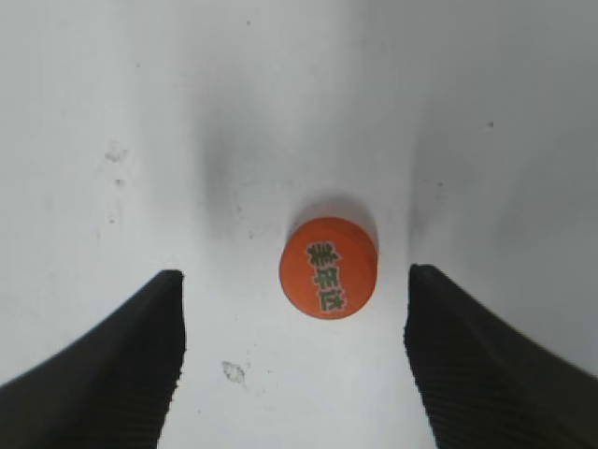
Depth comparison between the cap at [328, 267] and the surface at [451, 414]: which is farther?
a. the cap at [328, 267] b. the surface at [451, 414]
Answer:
a.
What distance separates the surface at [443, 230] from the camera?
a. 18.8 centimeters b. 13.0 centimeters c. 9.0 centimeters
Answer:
b.
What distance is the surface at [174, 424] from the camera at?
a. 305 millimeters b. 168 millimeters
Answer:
b.
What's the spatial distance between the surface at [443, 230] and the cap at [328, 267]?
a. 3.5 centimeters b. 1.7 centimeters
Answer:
a.
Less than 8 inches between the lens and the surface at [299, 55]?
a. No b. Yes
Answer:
b.
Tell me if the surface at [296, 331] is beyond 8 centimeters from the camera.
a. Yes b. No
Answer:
a.
